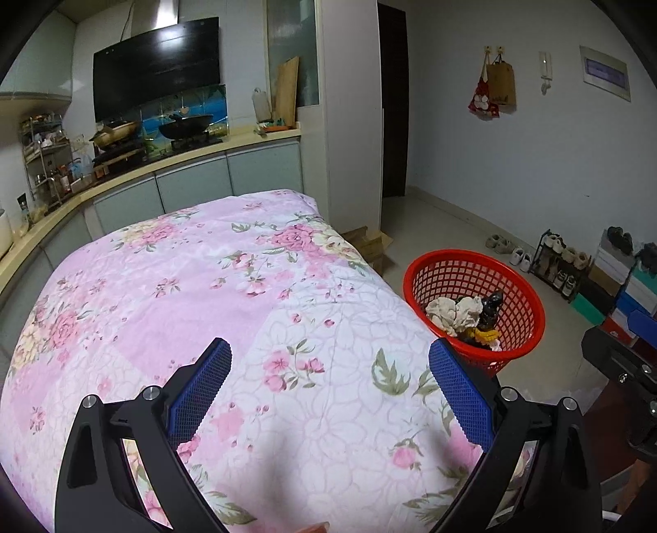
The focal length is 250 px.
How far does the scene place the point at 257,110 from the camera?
1.343 m

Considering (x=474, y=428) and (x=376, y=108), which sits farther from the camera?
(x=376, y=108)

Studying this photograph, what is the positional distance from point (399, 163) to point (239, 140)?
1.740 metres

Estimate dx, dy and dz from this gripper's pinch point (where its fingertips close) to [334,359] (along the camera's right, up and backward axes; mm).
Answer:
(5, -38, -73)

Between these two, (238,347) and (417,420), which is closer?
(417,420)

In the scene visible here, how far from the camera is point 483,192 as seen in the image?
1719mm

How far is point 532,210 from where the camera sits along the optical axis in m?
1.375

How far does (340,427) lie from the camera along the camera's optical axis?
155mm

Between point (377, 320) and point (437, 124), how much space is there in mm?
2281

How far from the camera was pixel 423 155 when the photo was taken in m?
2.118

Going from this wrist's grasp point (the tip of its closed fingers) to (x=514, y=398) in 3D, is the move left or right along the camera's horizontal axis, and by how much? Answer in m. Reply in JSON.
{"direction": "right", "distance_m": 0.062}

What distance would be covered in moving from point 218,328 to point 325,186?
0.993 metres

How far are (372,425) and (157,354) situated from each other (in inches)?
8.37

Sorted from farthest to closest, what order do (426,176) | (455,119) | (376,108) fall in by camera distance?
(426,176) → (455,119) → (376,108)

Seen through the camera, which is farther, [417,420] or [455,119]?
[455,119]

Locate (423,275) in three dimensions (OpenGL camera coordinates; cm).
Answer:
(14.0, -0.4, -35.4)

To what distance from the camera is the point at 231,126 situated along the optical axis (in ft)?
4.578

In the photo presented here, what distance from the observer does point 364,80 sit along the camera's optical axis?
87.6cm

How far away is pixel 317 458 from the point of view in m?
0.135

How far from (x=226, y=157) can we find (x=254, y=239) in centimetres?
91.1

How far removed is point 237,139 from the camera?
106.4 cm

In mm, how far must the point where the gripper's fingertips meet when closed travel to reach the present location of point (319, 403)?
75

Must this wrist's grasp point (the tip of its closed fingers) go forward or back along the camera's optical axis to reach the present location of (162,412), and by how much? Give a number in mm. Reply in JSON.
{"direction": "back", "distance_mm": 72}

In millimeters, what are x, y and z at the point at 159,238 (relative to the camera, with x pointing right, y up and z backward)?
(-320, 65, -401)

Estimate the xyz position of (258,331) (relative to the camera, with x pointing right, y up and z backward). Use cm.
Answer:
(-6.6, -5.6, -23.0)

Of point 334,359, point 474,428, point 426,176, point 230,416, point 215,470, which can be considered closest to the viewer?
point 474,428

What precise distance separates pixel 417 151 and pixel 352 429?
8.327 ft
